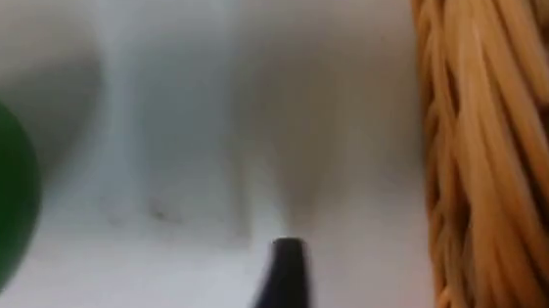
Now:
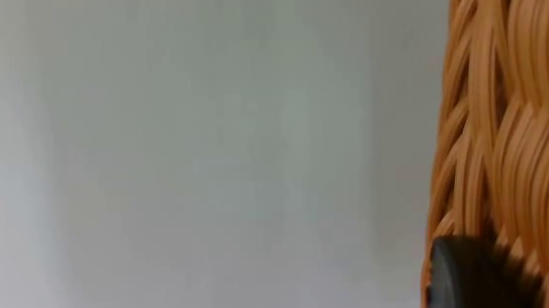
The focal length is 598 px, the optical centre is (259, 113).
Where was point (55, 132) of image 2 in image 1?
out of view
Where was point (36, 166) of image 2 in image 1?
out of view
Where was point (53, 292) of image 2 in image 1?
out of view
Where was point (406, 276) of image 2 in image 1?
out of view
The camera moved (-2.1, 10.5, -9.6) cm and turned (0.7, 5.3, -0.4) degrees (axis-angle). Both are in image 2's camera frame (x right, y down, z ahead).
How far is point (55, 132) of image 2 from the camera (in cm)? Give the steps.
Same point in image 1: out of view, so can't triangulate
Depth by eye ≈ 22.3 cm
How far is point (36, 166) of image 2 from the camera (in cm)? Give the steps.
Same point in image 1: out of view, so can't triangulate
Depth by eye ≈ 22.2 cm
